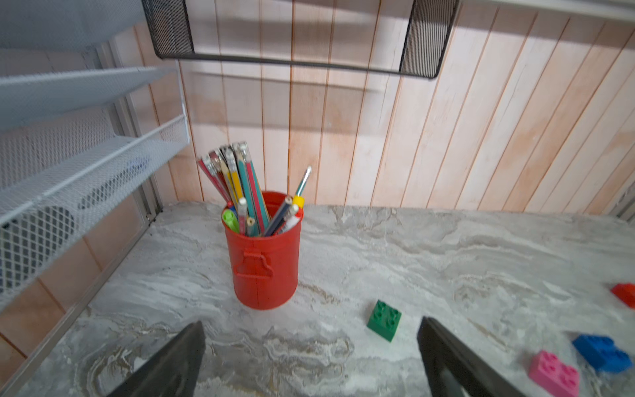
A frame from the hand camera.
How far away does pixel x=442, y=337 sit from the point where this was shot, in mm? About 79 mm
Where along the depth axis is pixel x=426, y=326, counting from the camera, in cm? About 8.9 cm
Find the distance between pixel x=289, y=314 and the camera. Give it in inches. About 11.1 in
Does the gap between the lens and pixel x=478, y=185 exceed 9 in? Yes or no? Yes
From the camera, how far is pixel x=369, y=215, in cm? About 47.2 cm
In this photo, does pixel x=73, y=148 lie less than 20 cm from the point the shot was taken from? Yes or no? No
